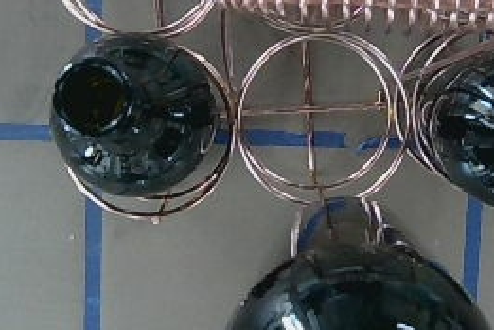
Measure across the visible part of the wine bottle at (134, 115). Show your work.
Physical size ~ 6.8 cm
Edge pixels: (134, 36), (134, 194)
Size in pixels = 194 - 36 = 158 px
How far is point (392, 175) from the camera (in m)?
0.550
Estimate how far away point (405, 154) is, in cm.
54.8
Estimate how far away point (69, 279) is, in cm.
54.6
